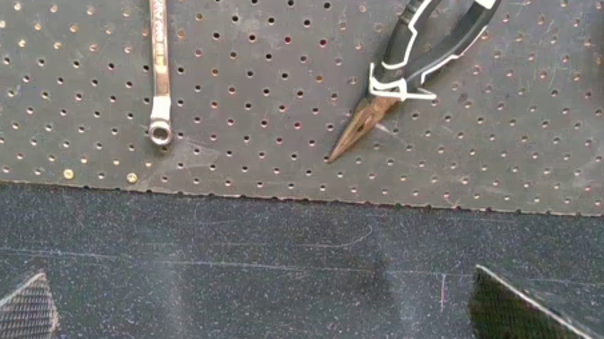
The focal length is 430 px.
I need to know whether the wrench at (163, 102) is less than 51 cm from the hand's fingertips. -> Yes
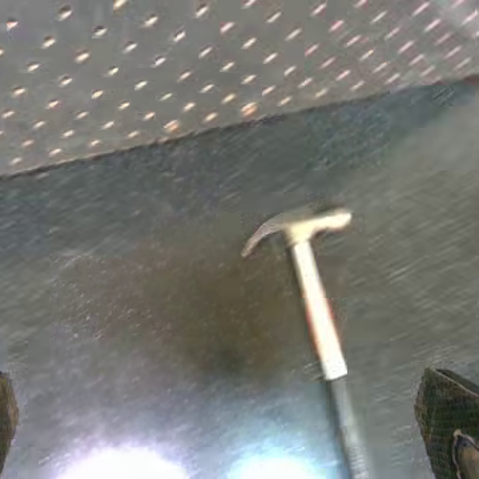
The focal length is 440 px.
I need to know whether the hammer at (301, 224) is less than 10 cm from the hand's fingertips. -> No
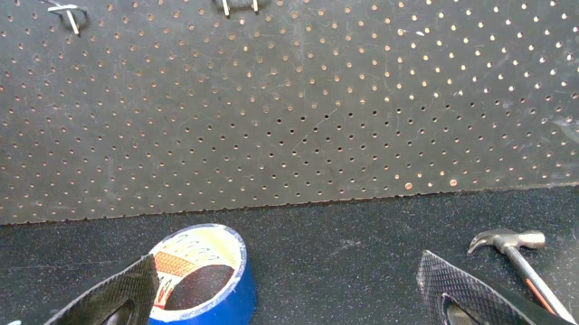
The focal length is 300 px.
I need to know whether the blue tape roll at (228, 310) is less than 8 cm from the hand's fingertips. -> No
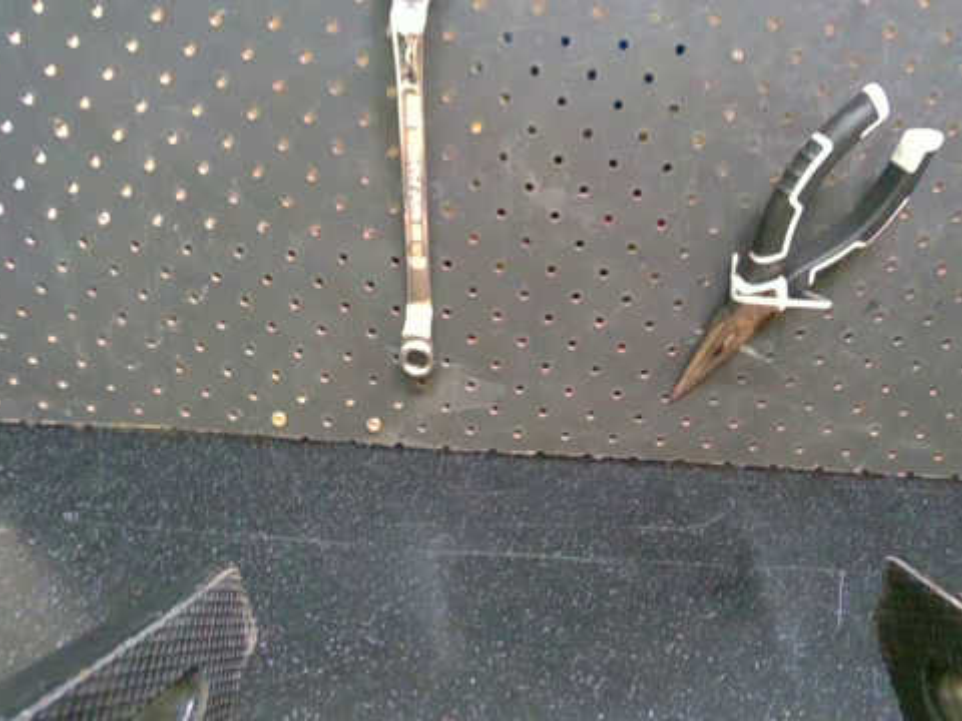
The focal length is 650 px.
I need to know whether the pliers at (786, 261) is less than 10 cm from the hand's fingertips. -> No
